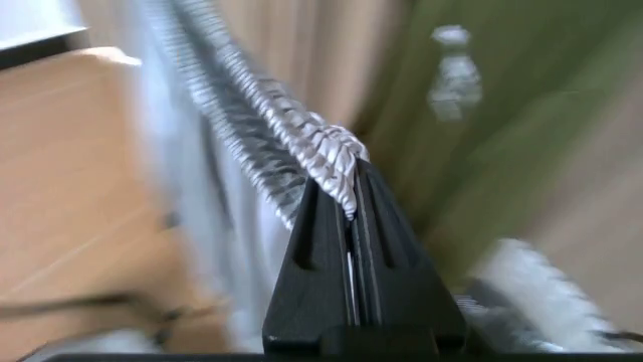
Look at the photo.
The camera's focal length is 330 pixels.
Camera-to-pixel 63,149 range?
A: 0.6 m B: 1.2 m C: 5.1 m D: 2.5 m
B: 1.2 m

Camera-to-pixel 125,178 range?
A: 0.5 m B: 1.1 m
B: 1.1 m

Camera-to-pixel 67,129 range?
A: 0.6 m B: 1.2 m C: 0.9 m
B: 1.2 m

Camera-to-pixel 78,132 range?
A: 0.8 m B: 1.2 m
B: 1.2 m

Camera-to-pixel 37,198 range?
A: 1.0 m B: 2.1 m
A: 1.0 m

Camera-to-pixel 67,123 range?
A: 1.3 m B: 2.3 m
A: 1.3 m

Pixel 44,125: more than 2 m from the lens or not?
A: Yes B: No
B: No

